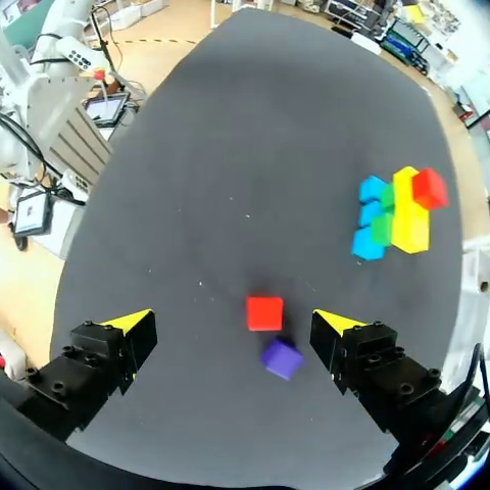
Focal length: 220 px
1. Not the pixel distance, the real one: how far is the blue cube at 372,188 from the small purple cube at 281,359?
About 9 inches.
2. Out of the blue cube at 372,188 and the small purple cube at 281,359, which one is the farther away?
The blue cube.
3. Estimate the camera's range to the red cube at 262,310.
About 7 inches.
